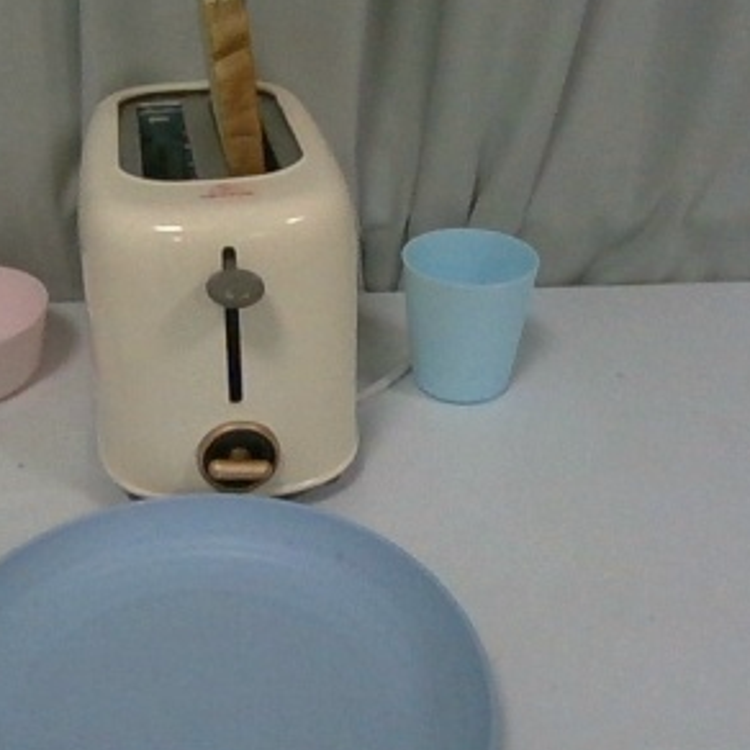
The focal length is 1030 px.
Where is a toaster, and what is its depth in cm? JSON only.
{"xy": [219, 273], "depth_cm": 43.6}
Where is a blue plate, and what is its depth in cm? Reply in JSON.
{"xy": [219, 710], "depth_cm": 40.5}
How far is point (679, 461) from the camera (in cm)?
55.0
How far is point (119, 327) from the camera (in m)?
0.47
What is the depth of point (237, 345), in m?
0.46
